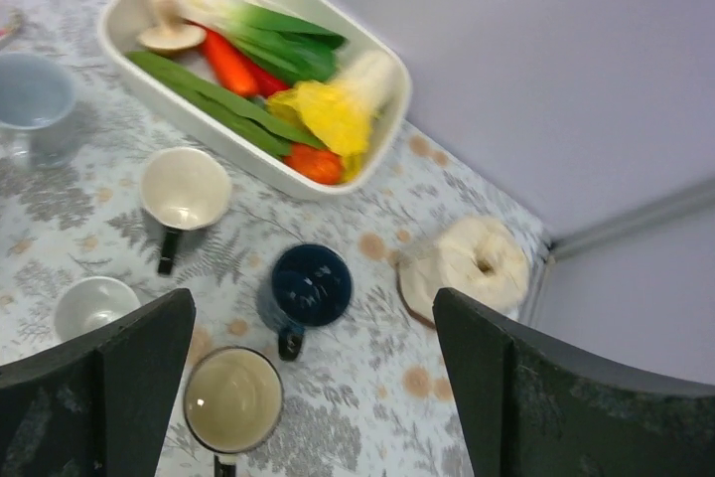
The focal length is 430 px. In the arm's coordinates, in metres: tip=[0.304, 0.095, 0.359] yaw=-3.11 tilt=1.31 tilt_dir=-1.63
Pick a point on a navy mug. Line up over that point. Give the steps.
Navy mug: at (310, 287)
Where the gripper would land: (215, 380)
Error right in the image ≈ 0.103 m
Error up in the image ≈ 0.111 m
Image right, in the arm's axes = (cos(yaw), sin(yaw)) = (cos(-3.11), sin(-3.11)) = (-1.000, -0.032)
Image up, in the arm's axes = (-sin(yaw), cos(yaw)) = (0.032, -1.000)
Move = error right * image right + error up * image up = 0.103 * (-1.000, -0.032) + 0.111 * (0.032, -1.000) = (-0.099, -0.114) m
New position = tip + move = (0.304, 0.095) + (-0.099, -0.114) = (0.205, -0.019) m
Distance to move = sqrt((-0.099)^2 + (-0.114)^2) = 0.151 m
Lined up to begin with (within 0.02 m)? 0.151 >= 0.02, so no
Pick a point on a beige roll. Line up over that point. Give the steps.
Beige roll: at (467, 263)
Where the gripper would land: (215, 380)
Error right in the image ≈ 0.258 m
Error up in the image ≈ 0.129 m
Image right, in the arm's axes = (cos(yaw), sin(yaw)) = (cos(-3.11), sin(-3.11)) = (-1.000, -0.032)
Image up, in the arm's axes = (-sin(yaw), cos(yaw)) = (0.032, -1.000)
Move = error right * image right + error up * image up = 0.258 * (-1.000, -0.032) + 0.129 * (0.032, -1.000) = (-0.254, -0.137) m
New position = tip + move = (0.304, 0.095) + (-0.254, -0.137) = (0.050, -0.042) m
Distance to move = sqrt((-0.254)^2 + (-0.137)^2) = 0.289 m
Lined up to begin with (within 0.02 m)? 0.289 >= 0.02, so no
